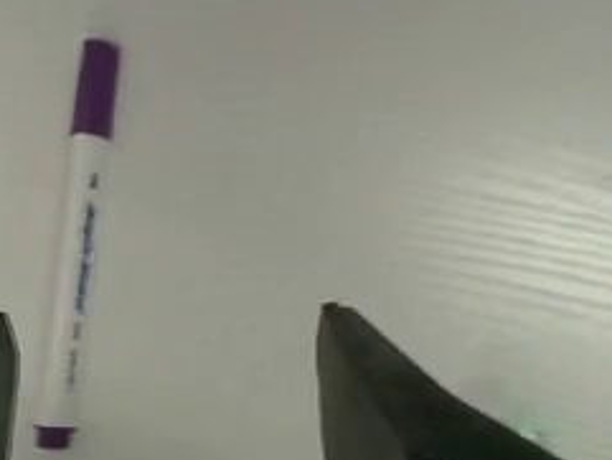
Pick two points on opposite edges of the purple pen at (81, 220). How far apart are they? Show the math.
Real size ≈ 12.3 cm
Opposite edges: (54, 447), (103, 38)
Size in the image = √((103 - 54)² + (447 - 38)²) = 412 px
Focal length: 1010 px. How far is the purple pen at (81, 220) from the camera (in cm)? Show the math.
Depth = focal length × real size / size in the image = 1010 × 12.3 / 412 = 30.2 cm
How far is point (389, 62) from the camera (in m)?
0.292
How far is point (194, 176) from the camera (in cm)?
29.8
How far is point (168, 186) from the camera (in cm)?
29.9
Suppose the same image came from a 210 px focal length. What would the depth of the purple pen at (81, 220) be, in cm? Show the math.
Depth = focal length × real size / size in the image = 210 × 12.3 / 412 = 6.3 cm
